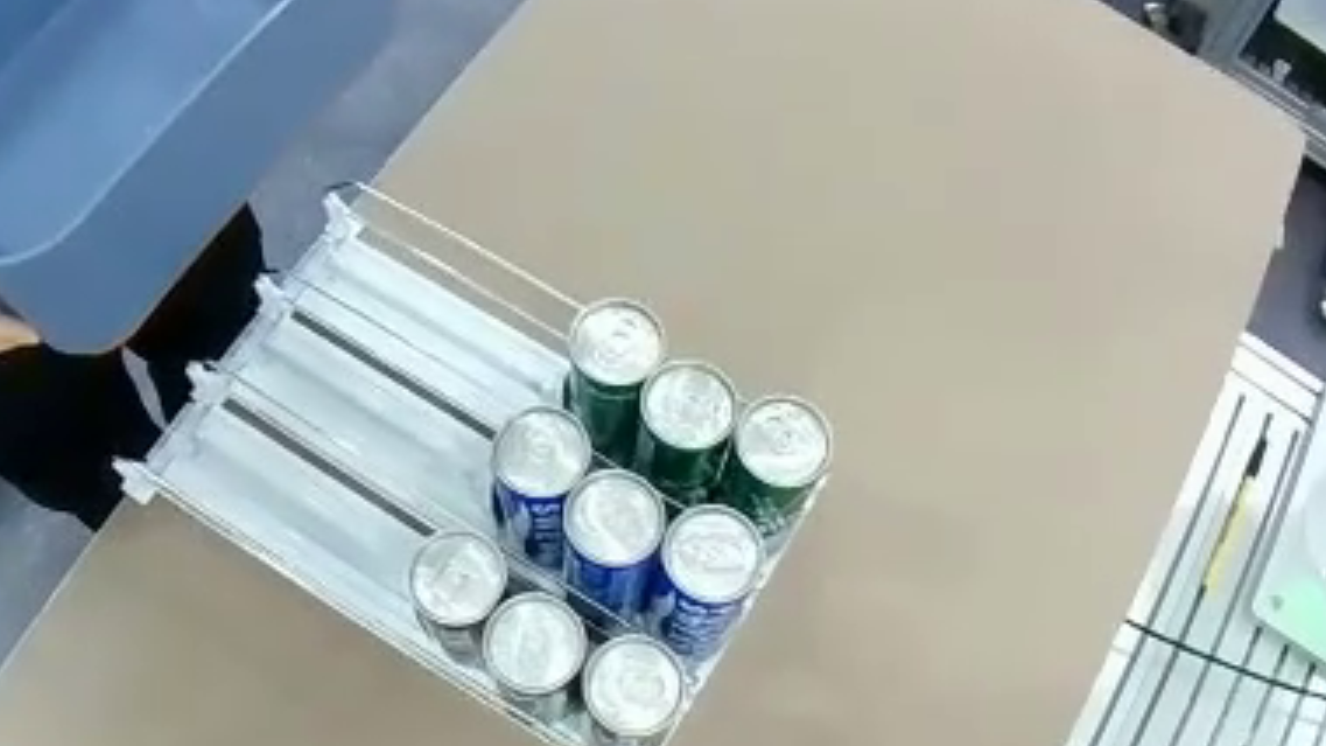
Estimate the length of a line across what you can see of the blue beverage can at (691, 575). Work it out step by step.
Real size: about 4.4 cm
Opposite edges: (664, 561), (742, 601)
Apparent size = sqrt((742 - 664)^2 + (601 - 561)^2) = 88 px
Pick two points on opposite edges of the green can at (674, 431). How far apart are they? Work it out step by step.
Real size: about 4.6 cm
Opposite edges: (642, 429), (730, 435)
Apparent size = sqrt((730 - 642)^2 + (435 - 429)^2) = 88 px
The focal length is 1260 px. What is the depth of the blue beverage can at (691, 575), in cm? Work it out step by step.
Depth = focal length * real size / apparent size = 1260 * 4.4 / 88 = 63.0 cm
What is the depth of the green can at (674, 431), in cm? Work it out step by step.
Depth = focal length * real size / apparent size = 1260 * 4.6 / 88 = 65.9 cm
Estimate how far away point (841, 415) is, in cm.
80.8
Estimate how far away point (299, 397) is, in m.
0.81
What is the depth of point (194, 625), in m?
0.77
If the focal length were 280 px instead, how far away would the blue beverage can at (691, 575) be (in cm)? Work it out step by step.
Depth = focal length * real size / apparent size = 280 * 4.4 / 88 = 14.0 cm
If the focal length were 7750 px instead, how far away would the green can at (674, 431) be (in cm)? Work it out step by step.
Depth = focal length * real size / apparent size = 7750 * 4.6 / 88 = 405.1 cm
